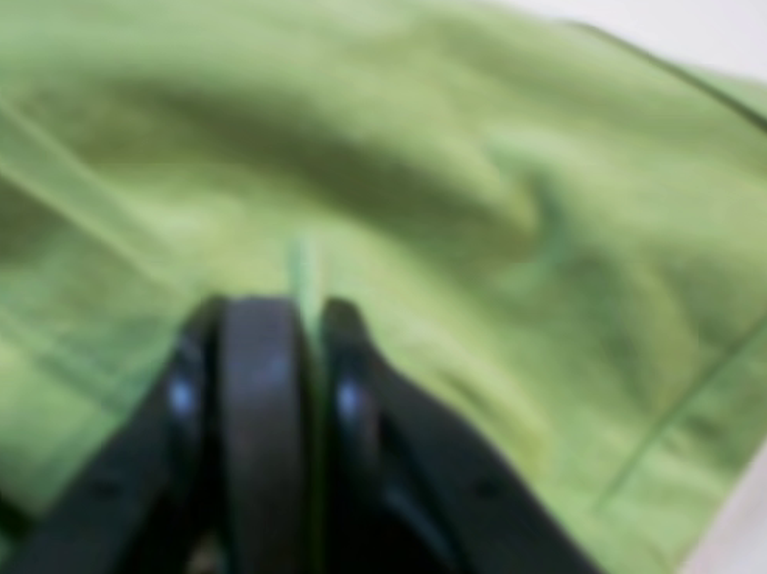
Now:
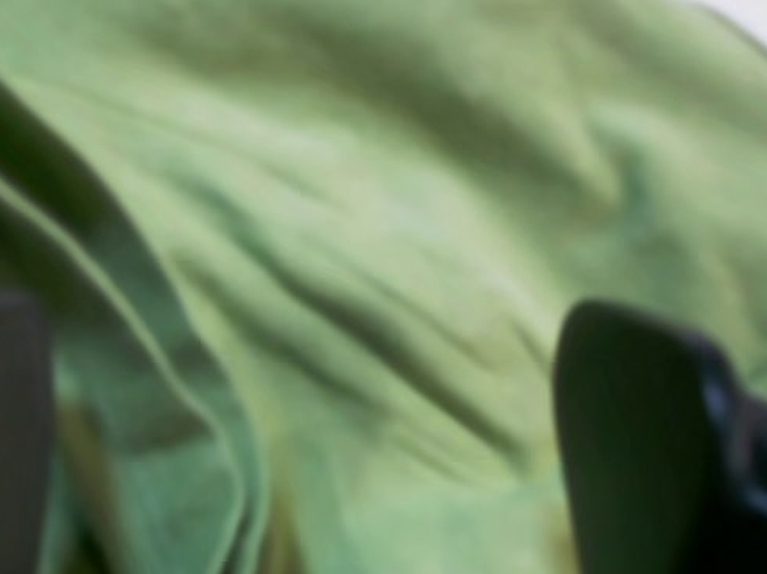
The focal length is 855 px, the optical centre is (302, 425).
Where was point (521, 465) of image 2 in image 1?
hidden
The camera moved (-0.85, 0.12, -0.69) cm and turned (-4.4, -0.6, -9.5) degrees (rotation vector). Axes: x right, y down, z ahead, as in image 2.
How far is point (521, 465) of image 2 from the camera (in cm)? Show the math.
Match in image 1: hidden, so can't triangulate
Depth by eye ≈ 14.7 cm
